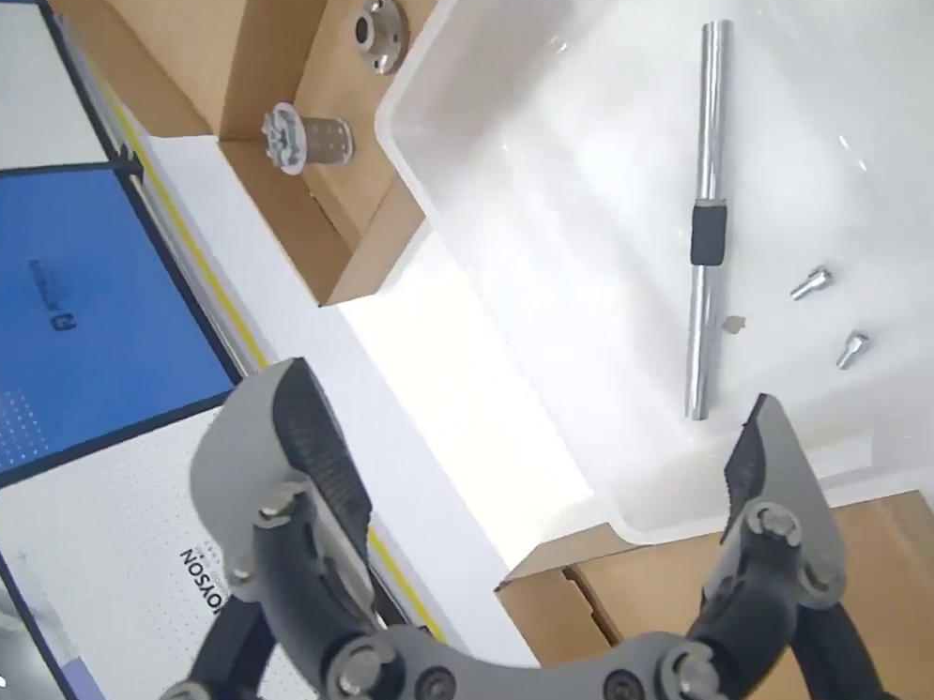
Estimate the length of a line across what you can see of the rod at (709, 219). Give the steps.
Physical span ≈ 22.4 cm
Opposite edges: (698, 421), (720, 21)
Span in pixels = sqrt((720 - 698)^2 + (421 - 21)^2) = 401 px
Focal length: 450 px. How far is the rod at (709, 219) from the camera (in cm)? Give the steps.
Distance = focal length * physical span / span in pixels = 450 * 22.4 / 401 = 25.1 cm
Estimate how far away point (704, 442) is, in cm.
30.4
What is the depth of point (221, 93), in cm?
39.1
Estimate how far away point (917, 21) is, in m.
0.179
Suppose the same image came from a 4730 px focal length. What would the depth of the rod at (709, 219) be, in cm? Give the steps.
Distance = focal length * physical span / span in pixels = 4730 * 22.4 / 401 = 264.2 cm
